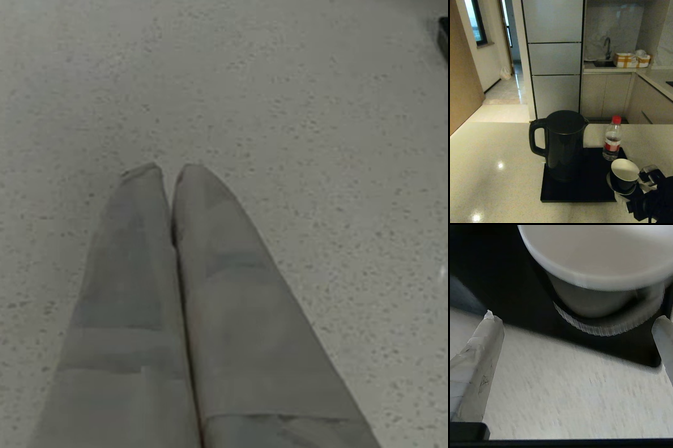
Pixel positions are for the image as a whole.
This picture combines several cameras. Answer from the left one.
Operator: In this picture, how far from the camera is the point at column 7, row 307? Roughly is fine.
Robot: Estimated at 40cm.
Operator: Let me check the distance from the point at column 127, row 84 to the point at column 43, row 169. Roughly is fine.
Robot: Somewhere around 10cm.
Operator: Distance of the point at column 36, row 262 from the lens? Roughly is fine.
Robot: About 43cm from the camera.
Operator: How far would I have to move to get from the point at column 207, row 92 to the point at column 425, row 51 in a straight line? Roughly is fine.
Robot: Close to 16cm.
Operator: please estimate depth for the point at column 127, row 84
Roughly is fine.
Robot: About 55cm.
